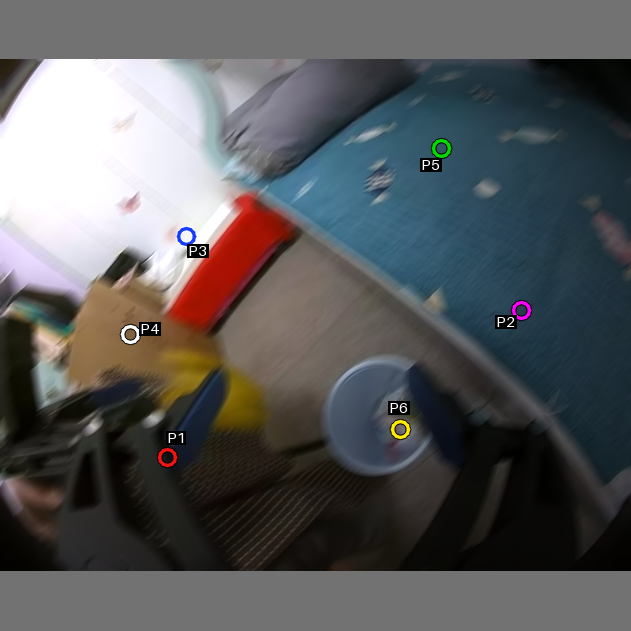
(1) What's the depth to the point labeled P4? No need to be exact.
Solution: 805 mm.
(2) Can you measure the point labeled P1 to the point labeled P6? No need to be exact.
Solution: 662 mm.
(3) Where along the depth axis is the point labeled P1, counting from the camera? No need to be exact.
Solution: 52 mm.
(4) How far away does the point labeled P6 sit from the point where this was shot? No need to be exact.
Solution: 574 mm.
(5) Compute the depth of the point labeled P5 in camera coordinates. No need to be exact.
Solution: 418 mm.
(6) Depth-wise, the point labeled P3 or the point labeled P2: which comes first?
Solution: The point labeled P2.
